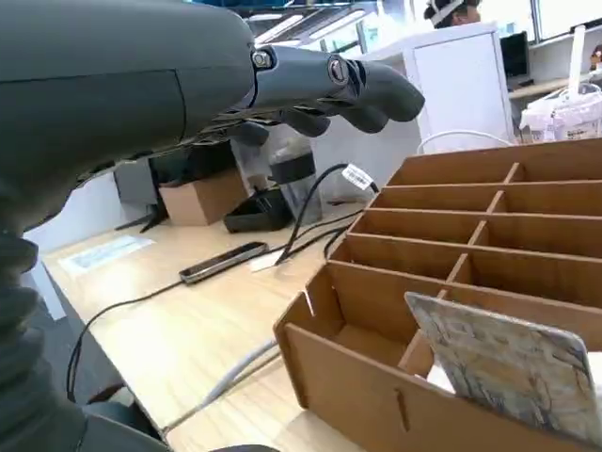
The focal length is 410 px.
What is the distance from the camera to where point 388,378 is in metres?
0.189

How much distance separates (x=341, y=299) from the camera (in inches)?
11.75

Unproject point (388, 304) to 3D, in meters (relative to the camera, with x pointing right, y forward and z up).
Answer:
(0.056, 0.260, -0.050)

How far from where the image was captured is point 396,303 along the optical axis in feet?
0.836

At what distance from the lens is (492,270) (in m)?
0.220

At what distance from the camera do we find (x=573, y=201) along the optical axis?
0.752ft

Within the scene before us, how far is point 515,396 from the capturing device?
13.2 centimetres

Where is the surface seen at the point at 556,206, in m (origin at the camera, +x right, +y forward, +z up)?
(0.151, 0.237, 0.011)

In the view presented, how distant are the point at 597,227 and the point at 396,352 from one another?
137 mm

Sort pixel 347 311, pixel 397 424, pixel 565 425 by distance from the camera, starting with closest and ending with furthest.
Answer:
pixel 565 425 → pixel 397 424 → pixel 347 311

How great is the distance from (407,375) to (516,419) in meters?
0.049

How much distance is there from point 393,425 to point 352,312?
0.333 feet

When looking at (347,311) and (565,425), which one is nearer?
(565,425)

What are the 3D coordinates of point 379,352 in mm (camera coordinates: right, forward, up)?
(53, 274, -86)

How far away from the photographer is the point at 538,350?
0.110 m

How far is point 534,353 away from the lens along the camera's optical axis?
11.2 centimetres

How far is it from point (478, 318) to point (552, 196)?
160 millimetres

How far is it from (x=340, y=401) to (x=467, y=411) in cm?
9.8

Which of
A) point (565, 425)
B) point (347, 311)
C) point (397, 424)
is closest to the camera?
point (565, 425)

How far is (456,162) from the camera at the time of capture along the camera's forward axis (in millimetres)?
304

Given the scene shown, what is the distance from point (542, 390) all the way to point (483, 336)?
0.081 ft

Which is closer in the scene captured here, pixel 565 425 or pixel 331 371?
pixel 565 425
